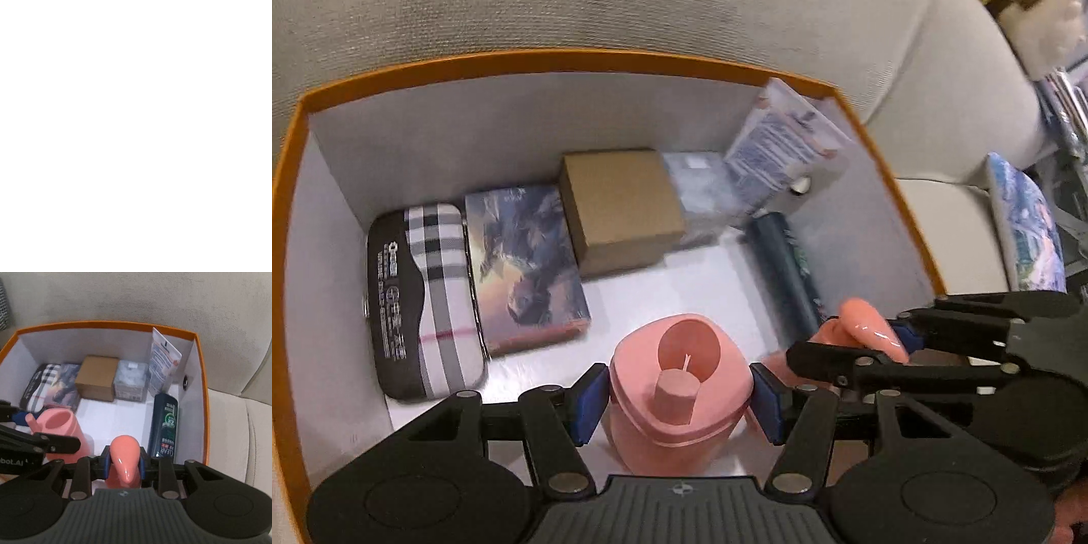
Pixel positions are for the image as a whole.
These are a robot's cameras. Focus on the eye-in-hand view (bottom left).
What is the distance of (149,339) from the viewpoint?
206mm

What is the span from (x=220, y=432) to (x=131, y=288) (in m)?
0.292

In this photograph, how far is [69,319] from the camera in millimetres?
242

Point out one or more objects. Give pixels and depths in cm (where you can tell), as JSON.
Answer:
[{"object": "pink container", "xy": [60, 427]}, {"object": "brown box", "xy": [98, 381], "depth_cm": 23.1}, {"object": "dark green bottle", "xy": [165, 427], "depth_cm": 21.6}]

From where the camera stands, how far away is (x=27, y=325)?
0.250 m

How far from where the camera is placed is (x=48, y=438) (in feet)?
0.372

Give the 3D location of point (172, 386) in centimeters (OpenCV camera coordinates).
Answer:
(6.7, -4.1, 28.1)

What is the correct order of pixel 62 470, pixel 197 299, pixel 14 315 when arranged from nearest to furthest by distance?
pixel 62 470 → pixel 197 299 → pixel 14 315

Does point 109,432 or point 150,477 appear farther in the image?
point 109,432

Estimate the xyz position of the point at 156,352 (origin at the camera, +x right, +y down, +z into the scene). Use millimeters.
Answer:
(28, -76, 208)

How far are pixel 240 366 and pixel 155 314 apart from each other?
201mm

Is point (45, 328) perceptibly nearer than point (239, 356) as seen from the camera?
Yes

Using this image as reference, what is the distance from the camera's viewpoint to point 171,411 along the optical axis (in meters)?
0.230

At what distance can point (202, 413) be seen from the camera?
0.147 metres

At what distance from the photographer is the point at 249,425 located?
265 mm

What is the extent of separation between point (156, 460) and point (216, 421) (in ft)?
0.748

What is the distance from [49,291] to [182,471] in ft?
1.096

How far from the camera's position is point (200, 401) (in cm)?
15.7
